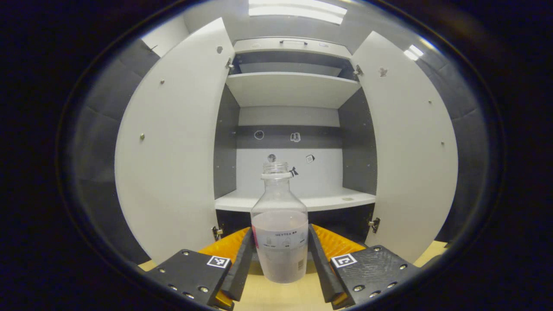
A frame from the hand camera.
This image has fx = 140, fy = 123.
Could you estimate how far the surface at <315, 97> is from the camera? I need it in inches.
21.4
Depth check: which is nearer the camera, the surface at <205, 63> or the surface at <311, 240>?
surface at <311, 240>
Identify whichever of the surface at <341, 100> and the surface at <188, 145> lies farther from the camera.
surface at <341, 100>
Please tell me the depth of the surface at <247, 64> as seen from the camera. I need it in inches.
18.8
